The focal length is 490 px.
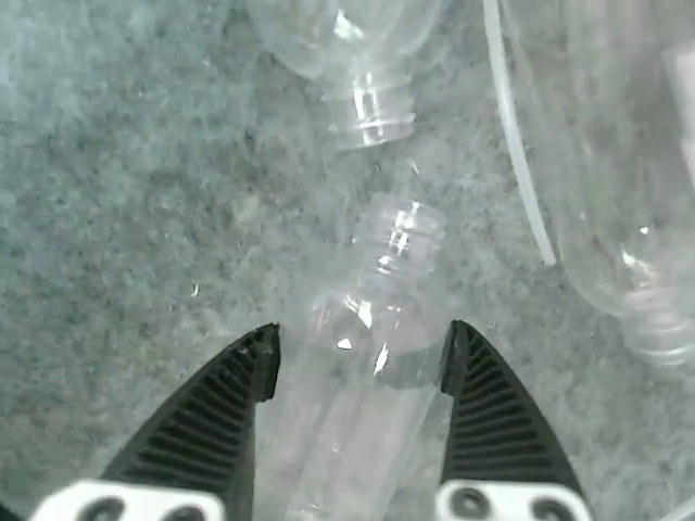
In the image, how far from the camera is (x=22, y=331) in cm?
15.1

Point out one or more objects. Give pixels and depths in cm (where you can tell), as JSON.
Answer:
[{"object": "thin dip tube", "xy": [516, 140], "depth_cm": 13.9}, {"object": "uncapped clear bottle", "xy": [365, 391]}]

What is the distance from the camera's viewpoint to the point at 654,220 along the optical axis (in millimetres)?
145

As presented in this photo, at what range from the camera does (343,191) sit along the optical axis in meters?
0.142

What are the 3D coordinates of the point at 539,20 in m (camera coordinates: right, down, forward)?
(0.046, -0.061, 0.125)

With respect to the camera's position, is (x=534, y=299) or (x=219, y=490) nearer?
(x=219, y=490)

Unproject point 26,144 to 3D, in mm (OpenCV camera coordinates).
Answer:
(-92, -32, 135)

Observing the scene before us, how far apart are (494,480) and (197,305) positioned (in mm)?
100

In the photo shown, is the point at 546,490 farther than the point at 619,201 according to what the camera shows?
No

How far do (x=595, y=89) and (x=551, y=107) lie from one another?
1.2cm

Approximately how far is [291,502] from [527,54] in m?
0.148

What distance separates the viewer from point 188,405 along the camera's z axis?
0.316 ft

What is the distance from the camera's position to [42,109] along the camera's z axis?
133mm

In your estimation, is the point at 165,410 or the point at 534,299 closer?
the point at 165,410

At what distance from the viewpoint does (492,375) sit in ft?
0.373

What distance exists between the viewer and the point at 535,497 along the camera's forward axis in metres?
0.079

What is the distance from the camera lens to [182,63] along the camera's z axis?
131mm

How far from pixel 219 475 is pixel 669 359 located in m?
0.145
